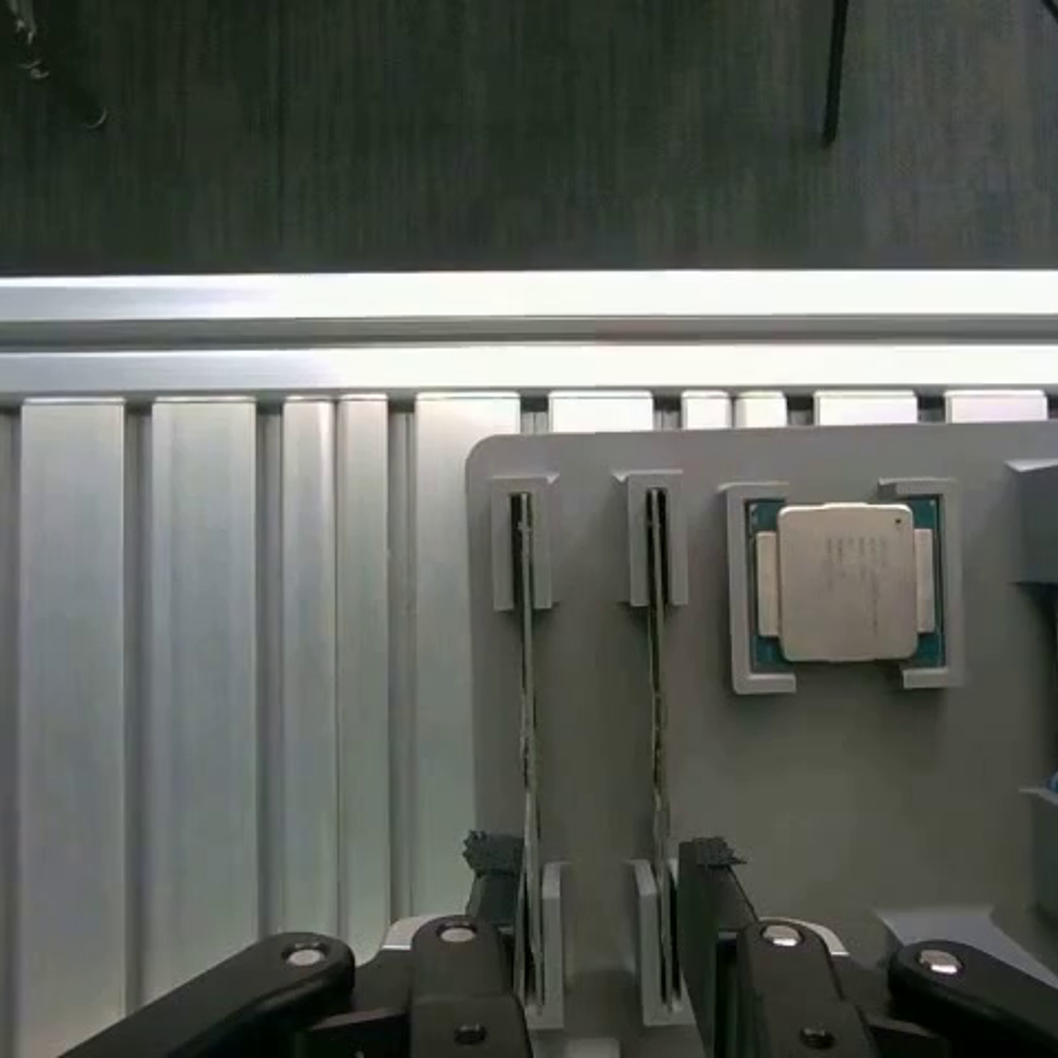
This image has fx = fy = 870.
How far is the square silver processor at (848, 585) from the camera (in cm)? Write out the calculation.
True size ≈ 4.3 cm
Edge pixels: (848, 503), (848, 660)
Apparent size = 660 − 503 = 157 px
Distance = focal length × true size ÷ apparent size = 870 × 4.3 ÷ 157 = 23.8 cm
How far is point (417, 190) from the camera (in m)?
1.103
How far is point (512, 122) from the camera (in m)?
1.112
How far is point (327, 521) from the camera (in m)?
0.261
